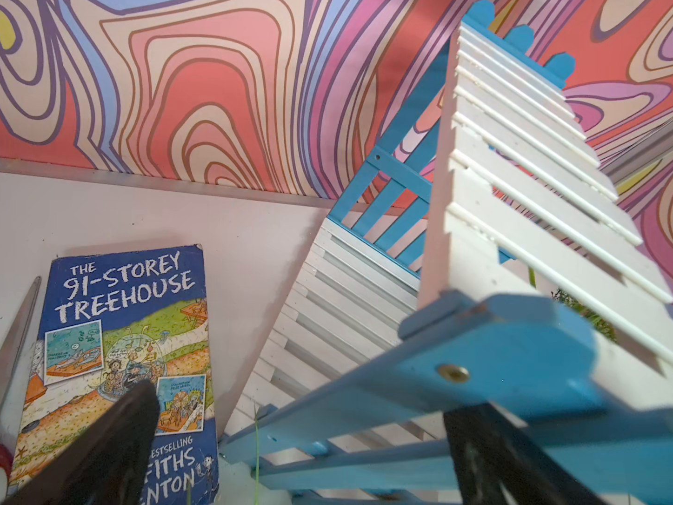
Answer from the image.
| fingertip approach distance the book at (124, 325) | 140 mm. |
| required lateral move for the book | Left. |
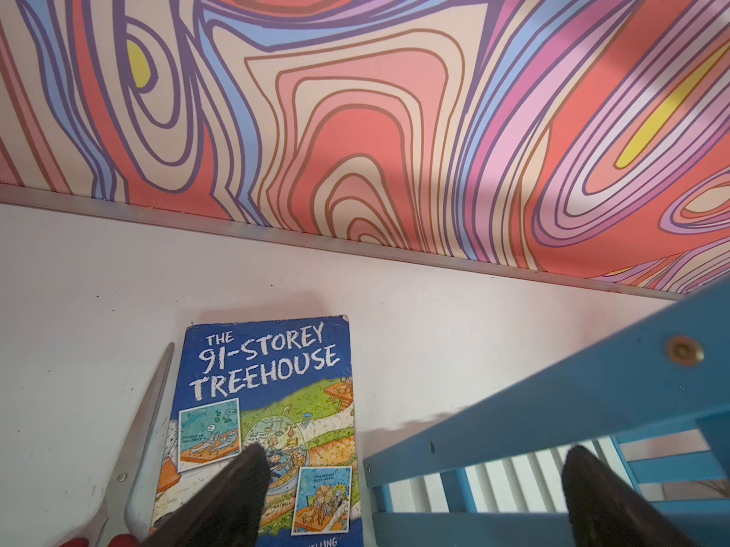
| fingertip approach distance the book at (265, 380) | 135 mm. |
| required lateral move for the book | Left. |
